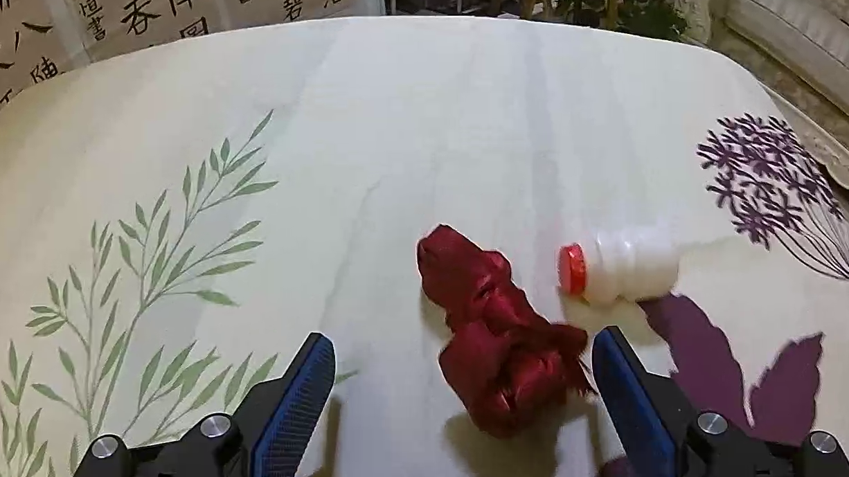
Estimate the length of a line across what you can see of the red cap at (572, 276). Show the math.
Real span ≈ 1.7 cm
Endpoints: (572, 244), (572, 295)
Apparent span = 295 - 244 = 51 px
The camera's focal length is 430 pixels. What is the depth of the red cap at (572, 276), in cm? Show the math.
Distance from the camera = focal length * real span / apparent span = 430 * 1.7 / 51 = 14.3 cm
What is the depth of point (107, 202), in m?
0.17
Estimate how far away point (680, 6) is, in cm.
117.1
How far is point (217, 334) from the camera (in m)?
0.13
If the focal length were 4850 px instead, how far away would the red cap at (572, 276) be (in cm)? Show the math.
Distance from the camera = focal length * real span / apparent span = 4850 * 1.7 / 51 = 161.7 cm
